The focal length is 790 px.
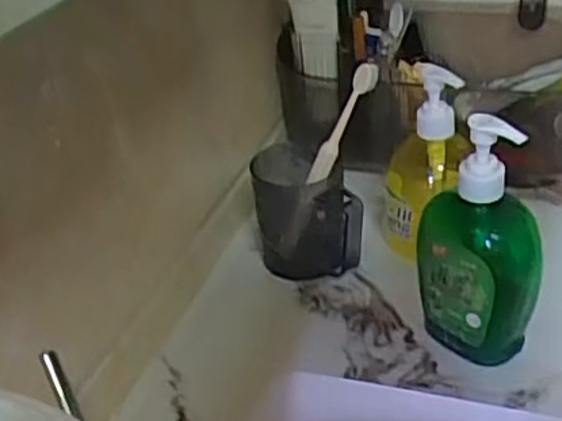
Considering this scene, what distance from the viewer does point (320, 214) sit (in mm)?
665

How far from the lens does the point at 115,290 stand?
0.62 m

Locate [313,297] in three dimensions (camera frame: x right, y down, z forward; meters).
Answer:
(0.028, 0.073, 0.671)

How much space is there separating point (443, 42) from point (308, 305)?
15.17 inches

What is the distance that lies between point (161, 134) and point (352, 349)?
0.867 feet

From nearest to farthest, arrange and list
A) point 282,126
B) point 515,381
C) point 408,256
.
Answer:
1. point 515,381
2. point 408,256
3. point 282,126

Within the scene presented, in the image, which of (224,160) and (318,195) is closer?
(318,195)

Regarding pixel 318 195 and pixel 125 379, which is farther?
pixel 318 195

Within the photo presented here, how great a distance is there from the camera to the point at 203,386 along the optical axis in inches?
24.23

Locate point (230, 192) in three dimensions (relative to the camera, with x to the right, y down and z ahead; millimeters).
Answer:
(-47, -16, 739)

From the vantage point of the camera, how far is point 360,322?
643mm

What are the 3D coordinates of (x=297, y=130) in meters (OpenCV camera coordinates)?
(0.018, -0.087, 0.867)

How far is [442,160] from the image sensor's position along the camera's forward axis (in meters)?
0.69

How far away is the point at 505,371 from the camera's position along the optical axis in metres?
0.58

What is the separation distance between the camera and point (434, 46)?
91.0 cm

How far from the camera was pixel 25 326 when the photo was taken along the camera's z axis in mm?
665

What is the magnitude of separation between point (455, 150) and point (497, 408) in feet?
0.74

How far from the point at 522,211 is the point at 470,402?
141mm

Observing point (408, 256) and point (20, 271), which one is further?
point (408, 256)

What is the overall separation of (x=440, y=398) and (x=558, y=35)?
451 millimetres

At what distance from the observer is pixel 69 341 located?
644mm

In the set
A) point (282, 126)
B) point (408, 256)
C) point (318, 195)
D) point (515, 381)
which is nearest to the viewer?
point (515, 381)

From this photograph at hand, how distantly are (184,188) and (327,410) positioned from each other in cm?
23.3
